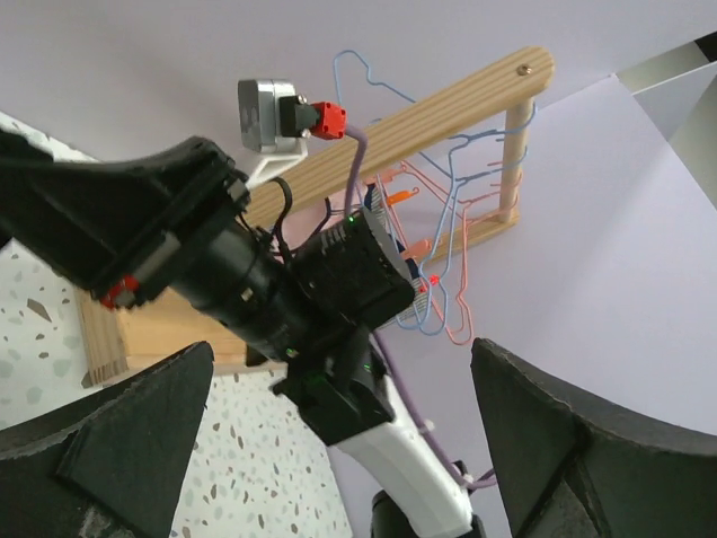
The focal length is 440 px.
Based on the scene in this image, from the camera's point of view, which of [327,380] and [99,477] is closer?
[99,477]

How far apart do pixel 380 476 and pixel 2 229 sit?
309 millimetres

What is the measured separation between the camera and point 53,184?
21.3cm

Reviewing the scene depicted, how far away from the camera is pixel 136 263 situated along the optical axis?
223mm

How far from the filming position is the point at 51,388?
0.447 meters

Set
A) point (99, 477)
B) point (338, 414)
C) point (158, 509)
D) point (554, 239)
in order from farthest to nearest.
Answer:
point (554, 239) → point (338, 414) → point (158, 509) → point (99, 477)

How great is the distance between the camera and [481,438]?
0.894 m

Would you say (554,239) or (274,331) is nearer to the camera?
(274,331)

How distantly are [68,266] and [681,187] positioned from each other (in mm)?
1027

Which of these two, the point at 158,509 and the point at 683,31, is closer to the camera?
the point at 158,509

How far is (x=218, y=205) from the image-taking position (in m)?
0.234

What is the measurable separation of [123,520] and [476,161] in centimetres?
101.6

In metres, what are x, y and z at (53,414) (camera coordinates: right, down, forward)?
(-0.061, 0.029, 0.088)

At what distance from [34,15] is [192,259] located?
420mm

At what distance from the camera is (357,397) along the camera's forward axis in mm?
304

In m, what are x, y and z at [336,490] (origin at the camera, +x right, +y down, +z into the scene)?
(-0.047, 0.475, 0.937)

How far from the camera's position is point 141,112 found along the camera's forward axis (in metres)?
0.616

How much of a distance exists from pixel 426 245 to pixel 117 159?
0.496 m

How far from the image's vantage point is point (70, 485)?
0.245ft

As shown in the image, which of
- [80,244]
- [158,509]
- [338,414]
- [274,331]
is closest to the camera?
[158,509]

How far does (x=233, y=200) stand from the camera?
0.765 feet

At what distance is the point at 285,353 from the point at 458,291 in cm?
71.6

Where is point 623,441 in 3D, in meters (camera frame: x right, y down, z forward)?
(0.040, 0.026, 0.065)
